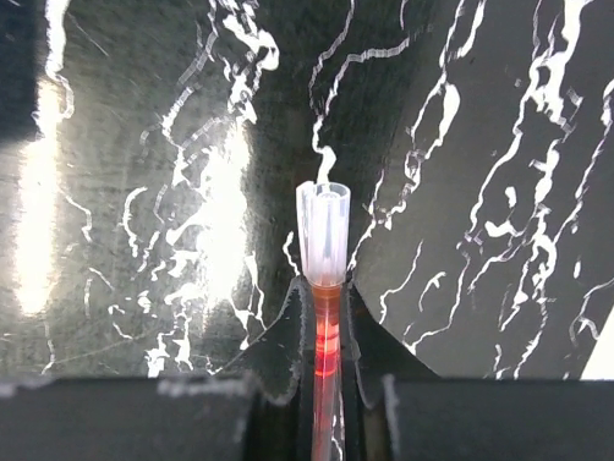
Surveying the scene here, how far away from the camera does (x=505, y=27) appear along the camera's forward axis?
242 millimetres

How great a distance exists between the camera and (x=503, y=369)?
31.1 centimetres

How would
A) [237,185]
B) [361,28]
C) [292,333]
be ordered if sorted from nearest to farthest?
[292,333] → [361,28] → [237,185]

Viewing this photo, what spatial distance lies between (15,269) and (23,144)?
7.0cm

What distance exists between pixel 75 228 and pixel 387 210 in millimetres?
171

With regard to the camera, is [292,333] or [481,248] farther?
[481,248]

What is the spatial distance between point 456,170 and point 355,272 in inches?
3.24

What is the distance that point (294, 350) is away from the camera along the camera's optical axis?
0.300ft

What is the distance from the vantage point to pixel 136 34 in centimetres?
23.5

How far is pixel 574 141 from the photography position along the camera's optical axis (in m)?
0.26

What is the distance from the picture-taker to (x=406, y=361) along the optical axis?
8.6cm

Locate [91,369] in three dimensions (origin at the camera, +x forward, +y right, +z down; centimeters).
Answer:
(29.3, -12.9, 8.3)

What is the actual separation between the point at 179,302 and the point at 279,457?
232 mm

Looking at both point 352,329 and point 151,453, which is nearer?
point 151,453

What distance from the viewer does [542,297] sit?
295mm

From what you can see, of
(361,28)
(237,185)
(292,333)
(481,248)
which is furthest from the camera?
(481,248)

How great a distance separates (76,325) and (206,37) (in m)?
0.18

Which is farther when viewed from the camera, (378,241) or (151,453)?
(378,241)

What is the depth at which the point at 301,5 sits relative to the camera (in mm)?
234

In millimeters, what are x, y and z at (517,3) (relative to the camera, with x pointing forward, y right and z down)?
(239, 109, -117)

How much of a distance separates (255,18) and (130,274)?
0.15 meters

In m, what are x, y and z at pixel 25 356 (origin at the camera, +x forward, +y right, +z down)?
(0.287, -0.164, 0.074)

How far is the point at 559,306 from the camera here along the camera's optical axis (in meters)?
0.30
